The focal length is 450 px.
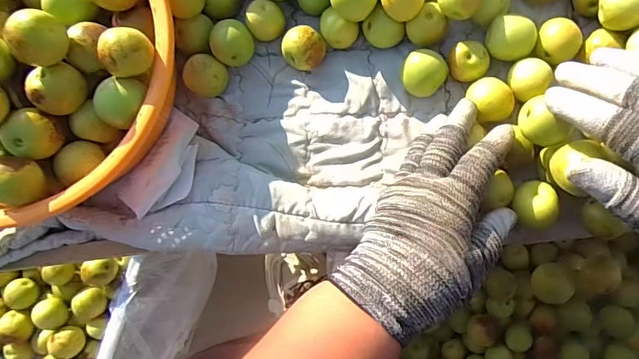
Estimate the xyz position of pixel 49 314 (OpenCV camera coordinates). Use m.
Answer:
(-0.348, 0.176, 0.623)

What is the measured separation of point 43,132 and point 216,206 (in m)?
0.136

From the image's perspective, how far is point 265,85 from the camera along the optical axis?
1.375 feet

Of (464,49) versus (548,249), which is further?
(548,249)

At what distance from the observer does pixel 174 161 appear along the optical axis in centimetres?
40.1

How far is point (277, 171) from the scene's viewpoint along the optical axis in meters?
0.399

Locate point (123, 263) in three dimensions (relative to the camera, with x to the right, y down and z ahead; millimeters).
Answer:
(-253, 110, 615)

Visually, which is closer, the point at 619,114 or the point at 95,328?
the point at 619,114

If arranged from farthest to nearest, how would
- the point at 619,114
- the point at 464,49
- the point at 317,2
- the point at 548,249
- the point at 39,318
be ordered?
the point at 39,318, the point at 548,249, the point at 317,2, the point at 464,49, the point at 619,114

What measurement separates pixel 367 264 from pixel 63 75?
26.8cm

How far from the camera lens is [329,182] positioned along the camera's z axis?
1.288 ft

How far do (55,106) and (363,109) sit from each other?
239 millimetres

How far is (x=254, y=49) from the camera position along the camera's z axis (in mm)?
410

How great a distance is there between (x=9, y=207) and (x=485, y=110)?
1.191ft

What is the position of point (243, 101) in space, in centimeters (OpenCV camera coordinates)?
(-6.9, -7.3, 42.5)

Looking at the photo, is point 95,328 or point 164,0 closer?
point 164,0

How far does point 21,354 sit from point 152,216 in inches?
16.01

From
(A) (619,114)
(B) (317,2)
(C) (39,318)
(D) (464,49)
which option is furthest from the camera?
(C) (39,318)

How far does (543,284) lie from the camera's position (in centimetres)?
43.8

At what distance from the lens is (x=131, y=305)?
60.5 cm

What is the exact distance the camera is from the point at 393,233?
294 millimetres

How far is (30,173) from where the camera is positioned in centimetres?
35.5

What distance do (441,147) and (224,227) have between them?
0.617 feet
